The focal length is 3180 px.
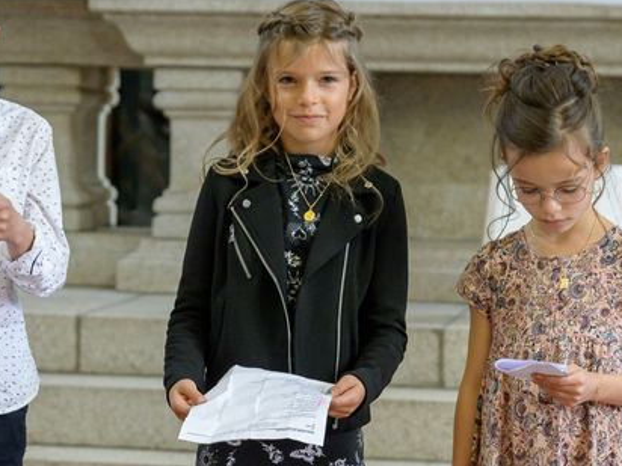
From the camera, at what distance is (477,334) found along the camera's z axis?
17.5 ft

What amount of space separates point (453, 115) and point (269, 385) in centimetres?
605

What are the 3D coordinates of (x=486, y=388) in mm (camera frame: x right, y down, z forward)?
(290, 256, 5239)

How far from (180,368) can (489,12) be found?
4992 millimetres

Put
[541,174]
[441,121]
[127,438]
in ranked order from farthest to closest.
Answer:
[441,121] > [127,438] > [541,174]

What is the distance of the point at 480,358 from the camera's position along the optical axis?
531cm

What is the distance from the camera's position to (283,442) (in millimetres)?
5352

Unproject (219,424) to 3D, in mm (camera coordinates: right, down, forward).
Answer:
(-143, 300, 4967)

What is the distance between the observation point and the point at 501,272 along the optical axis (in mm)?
5289

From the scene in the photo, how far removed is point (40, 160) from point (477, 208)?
560 cm

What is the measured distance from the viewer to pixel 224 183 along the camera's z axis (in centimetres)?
541

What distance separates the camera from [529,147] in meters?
5.02

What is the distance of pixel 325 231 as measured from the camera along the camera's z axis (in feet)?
17.5

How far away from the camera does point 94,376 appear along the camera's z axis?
9.52 m

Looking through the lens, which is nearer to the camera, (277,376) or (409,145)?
(277,376)

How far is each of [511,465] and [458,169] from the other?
19.5 feet

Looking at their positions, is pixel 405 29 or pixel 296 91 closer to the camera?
pixel 296 91

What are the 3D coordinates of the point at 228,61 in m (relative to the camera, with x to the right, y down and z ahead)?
(-0.27, -0.57, 10.48)

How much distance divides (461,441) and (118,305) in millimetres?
4891

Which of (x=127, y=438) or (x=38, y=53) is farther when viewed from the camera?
(x=38, y=53)

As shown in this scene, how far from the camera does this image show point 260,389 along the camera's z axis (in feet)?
16.8

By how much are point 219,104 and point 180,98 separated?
15cm

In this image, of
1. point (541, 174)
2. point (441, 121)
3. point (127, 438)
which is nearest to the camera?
point (541, 174)
